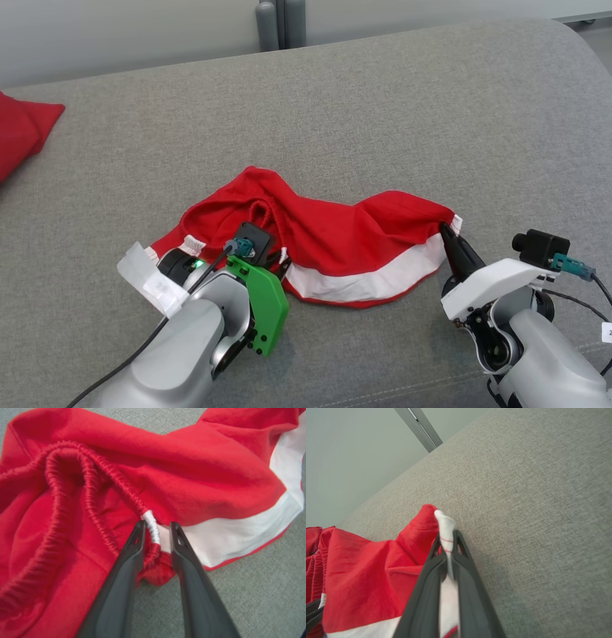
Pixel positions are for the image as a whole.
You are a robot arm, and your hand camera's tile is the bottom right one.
Query: Looking at this photo, what's the depth of the point at [449, 459]?
a: 247mm b: 121mm
Result: a: 247mm
Query: What's the depth to the point at [357, 423]?
a: 862mm b: 479mm
Result: b: 479mm
Query: What depth does the camera see the point at [528, 455] at?
a: 77mm b: 166mm c: 17mm d: 36mm
Result: b: 166mm
Query: I need to know which of the point at [450, 430] and the point at [581, 560] is farther from the camera.
a: the point at [581, 560] b: the point at [450, 430]
Result: b: the point at [450, 430]
